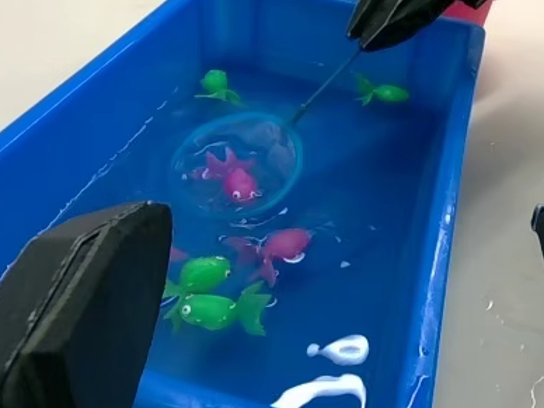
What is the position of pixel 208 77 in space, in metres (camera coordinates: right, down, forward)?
(-0.042, -0.084, 0.375)

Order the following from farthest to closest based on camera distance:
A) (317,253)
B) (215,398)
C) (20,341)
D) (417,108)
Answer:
1. (417,108)
2. (317,253)
3. (215,398)
4. (20,341)

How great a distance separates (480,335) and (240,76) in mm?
244

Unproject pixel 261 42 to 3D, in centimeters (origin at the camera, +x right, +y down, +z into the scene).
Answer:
(-0.7, -11.2, 38.5)

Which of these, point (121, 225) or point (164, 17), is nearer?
point (121, 225)

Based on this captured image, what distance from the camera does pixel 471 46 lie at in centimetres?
30.3

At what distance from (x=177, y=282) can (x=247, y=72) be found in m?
0.19

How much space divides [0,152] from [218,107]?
0.16m

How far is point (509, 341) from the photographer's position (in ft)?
0.82

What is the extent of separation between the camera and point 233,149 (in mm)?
327

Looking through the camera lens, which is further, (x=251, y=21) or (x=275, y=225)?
(x=251, y=21)

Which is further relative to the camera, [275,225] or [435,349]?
[275,225]

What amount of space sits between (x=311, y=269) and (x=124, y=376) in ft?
0.64

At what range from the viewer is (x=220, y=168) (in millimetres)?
313

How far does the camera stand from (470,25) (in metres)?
0.32

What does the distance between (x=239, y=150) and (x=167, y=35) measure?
0.276 feet

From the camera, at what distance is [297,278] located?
26.4cm

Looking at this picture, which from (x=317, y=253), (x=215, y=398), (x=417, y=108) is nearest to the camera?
(x=215, y=398)

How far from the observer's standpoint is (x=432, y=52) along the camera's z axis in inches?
13.18

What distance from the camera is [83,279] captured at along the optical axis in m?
0.07

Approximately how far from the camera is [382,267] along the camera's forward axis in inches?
10.69

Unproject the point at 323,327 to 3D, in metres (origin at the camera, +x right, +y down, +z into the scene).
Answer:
(0.023, 0.055, 0.246)
